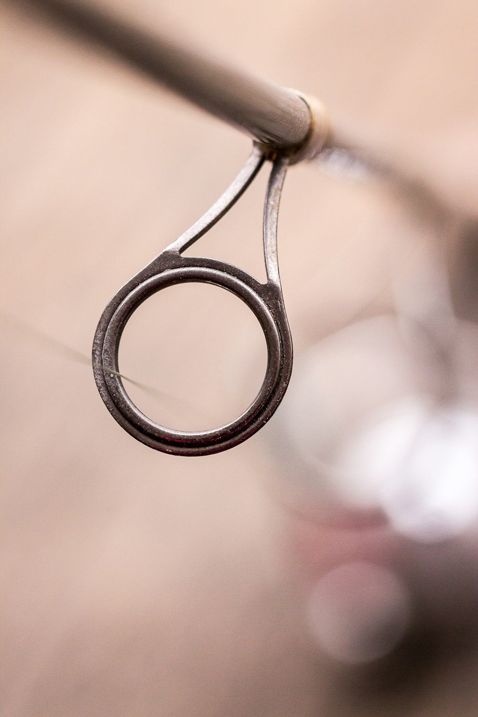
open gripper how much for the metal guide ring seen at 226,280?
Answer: 0.022 metres.
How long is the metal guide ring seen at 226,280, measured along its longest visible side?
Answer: 0.037 metres.
